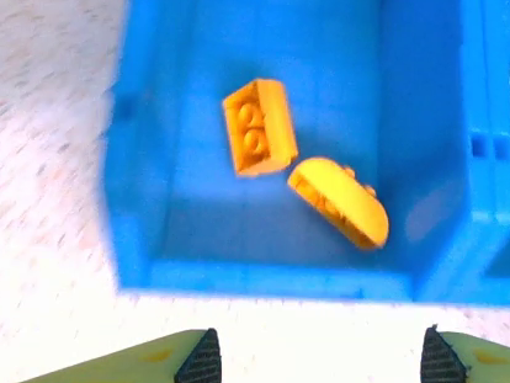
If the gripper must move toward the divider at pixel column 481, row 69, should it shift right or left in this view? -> right
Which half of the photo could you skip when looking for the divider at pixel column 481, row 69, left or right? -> left
